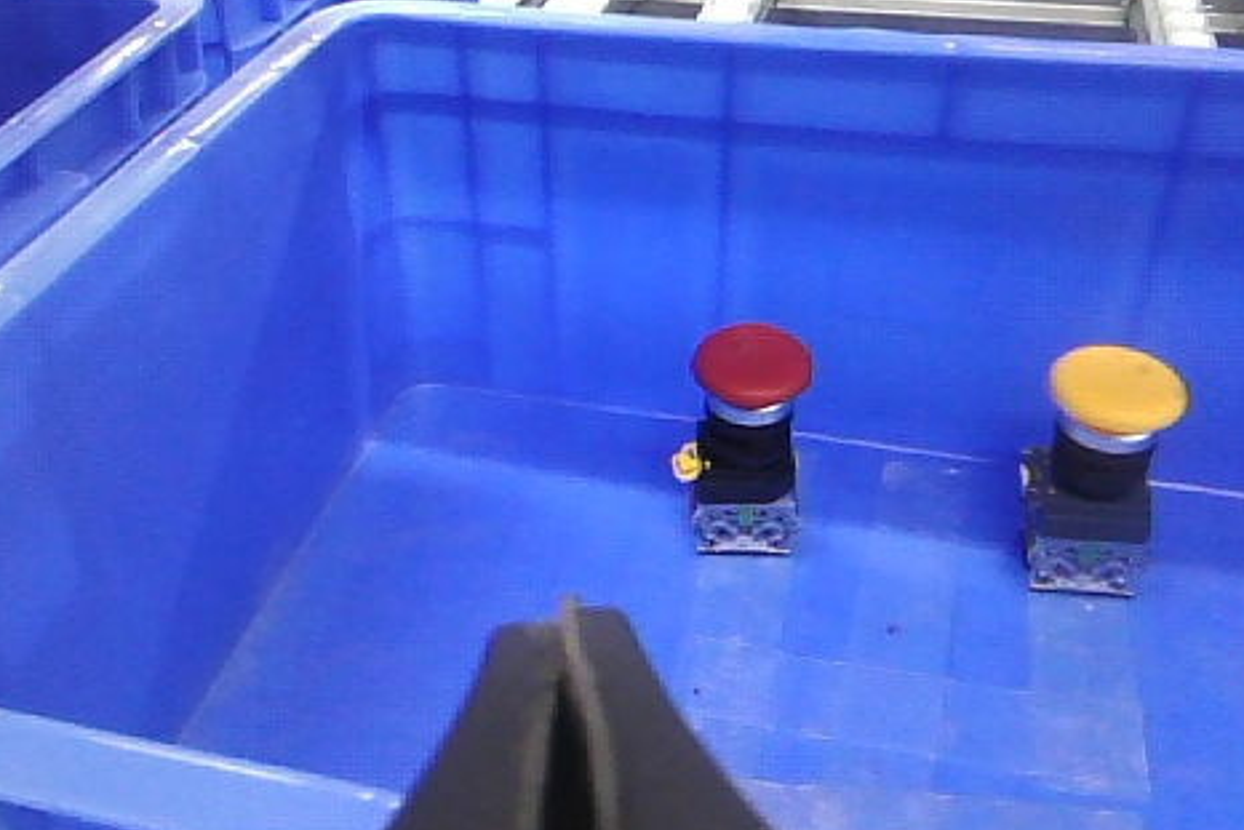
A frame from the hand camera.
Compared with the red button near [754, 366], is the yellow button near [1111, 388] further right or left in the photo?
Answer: right
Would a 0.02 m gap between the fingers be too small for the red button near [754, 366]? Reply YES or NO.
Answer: YES
